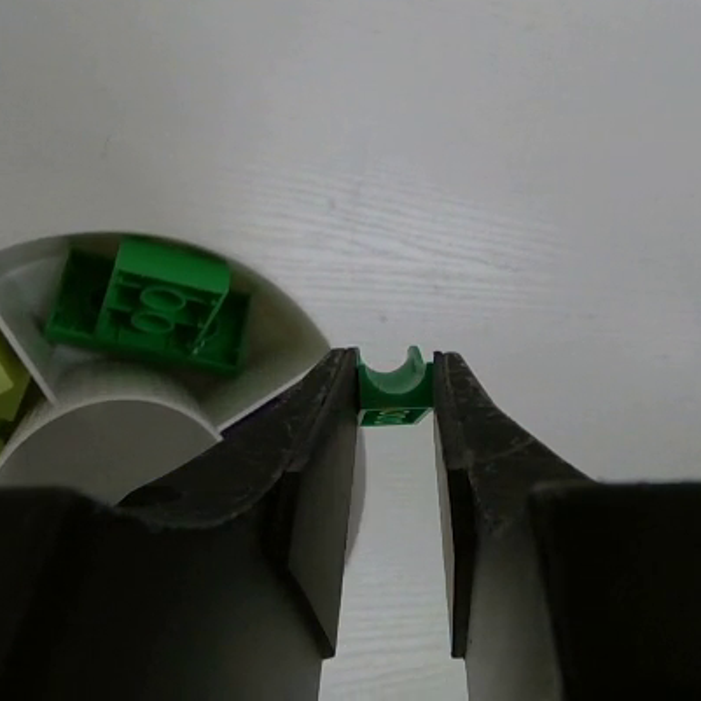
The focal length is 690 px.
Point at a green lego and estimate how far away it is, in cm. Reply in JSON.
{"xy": [159, 303], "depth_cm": 20.5}
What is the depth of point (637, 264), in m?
0.381
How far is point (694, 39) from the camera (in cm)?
39.8
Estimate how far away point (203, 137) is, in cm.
28.5
